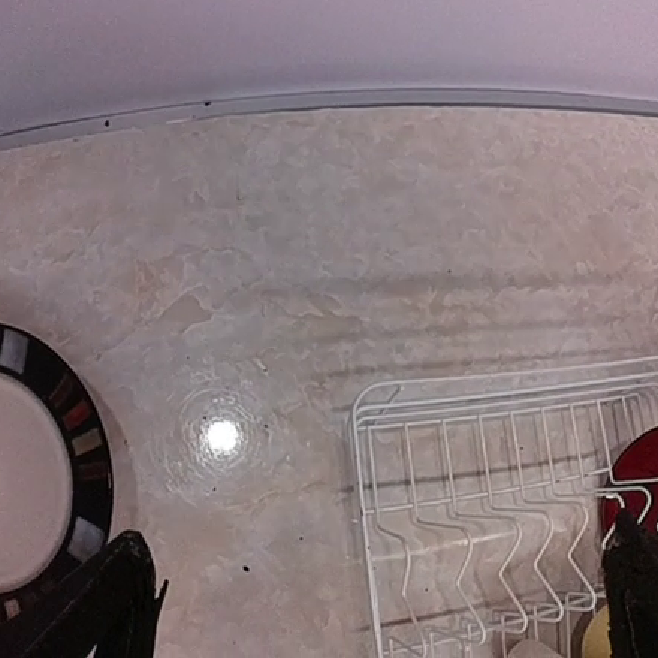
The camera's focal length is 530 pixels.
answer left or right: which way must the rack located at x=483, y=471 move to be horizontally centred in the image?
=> Left
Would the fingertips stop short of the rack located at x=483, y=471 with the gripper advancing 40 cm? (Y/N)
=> N
